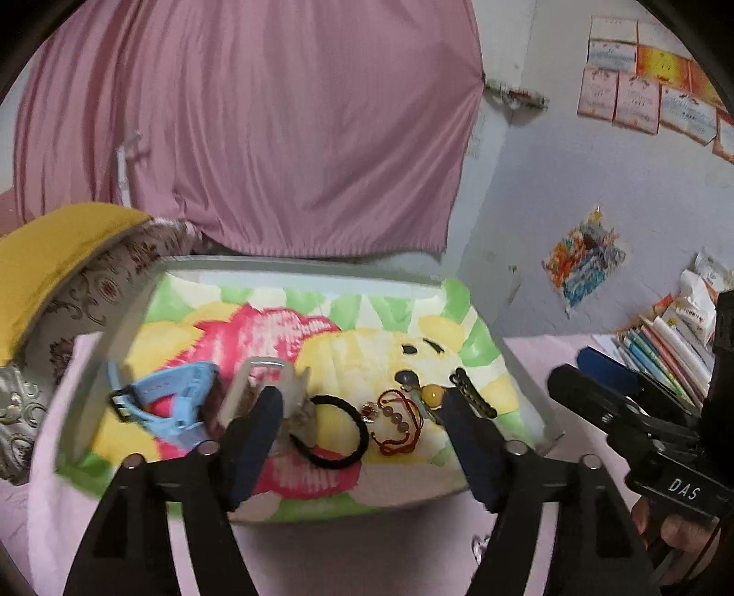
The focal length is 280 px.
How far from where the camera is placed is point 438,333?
303mm

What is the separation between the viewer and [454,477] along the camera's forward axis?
162mm

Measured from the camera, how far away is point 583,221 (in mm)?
790

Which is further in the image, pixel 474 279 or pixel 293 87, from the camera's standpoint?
pixel 474 279

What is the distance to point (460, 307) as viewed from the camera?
1.047 feet

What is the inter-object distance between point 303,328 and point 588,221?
1110 millimetres

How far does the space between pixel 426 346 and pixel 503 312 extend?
1.140 metres

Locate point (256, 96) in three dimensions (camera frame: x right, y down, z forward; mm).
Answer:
(-428, -902, 809)

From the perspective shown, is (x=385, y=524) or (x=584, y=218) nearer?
(x=385, y=524)

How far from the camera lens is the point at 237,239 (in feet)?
3.807

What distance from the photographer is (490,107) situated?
1.002 meters

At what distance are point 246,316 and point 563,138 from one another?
1362 mm

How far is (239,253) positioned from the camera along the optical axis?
1.199m

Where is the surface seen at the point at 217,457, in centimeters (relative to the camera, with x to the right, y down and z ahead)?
(-4.2, 4.0, 6.7)

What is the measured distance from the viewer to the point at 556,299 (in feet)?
3.090

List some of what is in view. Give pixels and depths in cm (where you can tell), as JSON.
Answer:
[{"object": "amber bead", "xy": [434, 394], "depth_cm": 19.8}, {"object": "pale rectangular clip", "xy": [262, 385]}, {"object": "red beaded bracelet", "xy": [400, 422]}, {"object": "black hair tie", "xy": [337, 433]}, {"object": "black hair clip", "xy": [473, 397]}, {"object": "light-blue watch", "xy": [161, 406], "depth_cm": 14.8}]

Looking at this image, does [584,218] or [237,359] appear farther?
[584,218]

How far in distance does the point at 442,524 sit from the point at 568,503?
0.386ft
